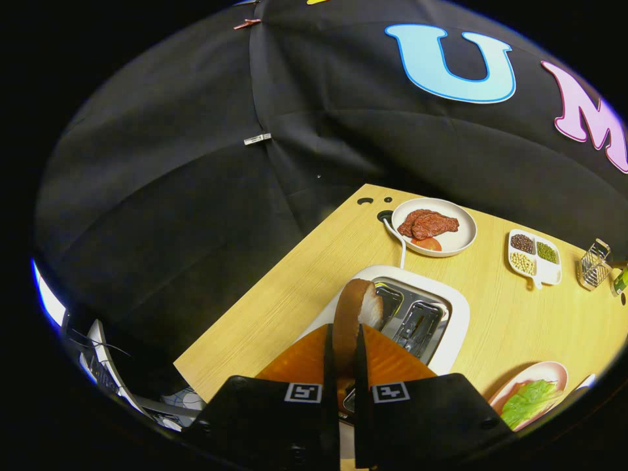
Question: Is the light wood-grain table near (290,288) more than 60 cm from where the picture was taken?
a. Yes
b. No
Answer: b

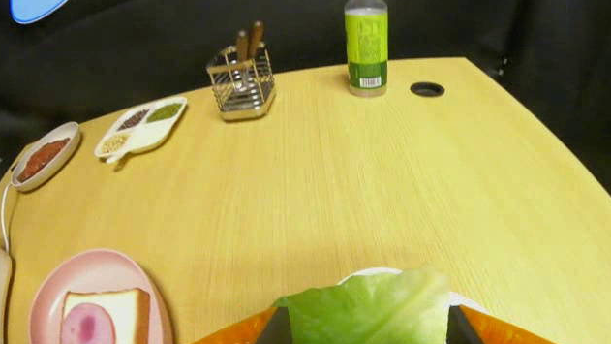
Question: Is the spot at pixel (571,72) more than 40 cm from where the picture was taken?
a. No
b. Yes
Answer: b

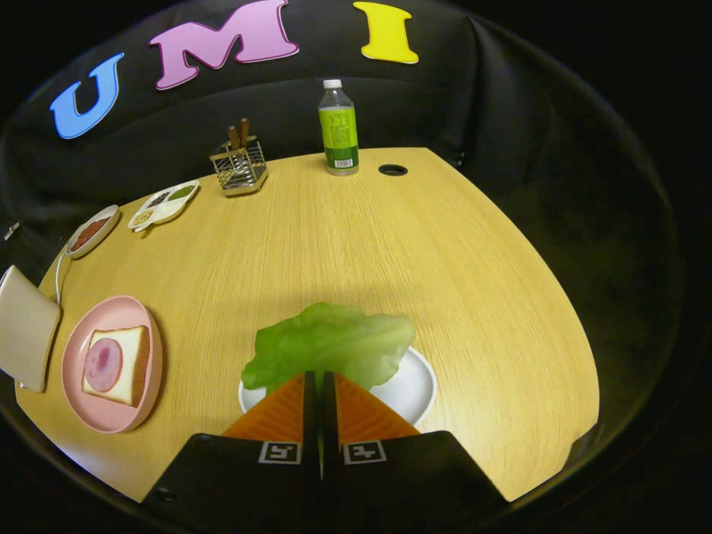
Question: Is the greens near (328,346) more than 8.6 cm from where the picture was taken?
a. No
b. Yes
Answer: b

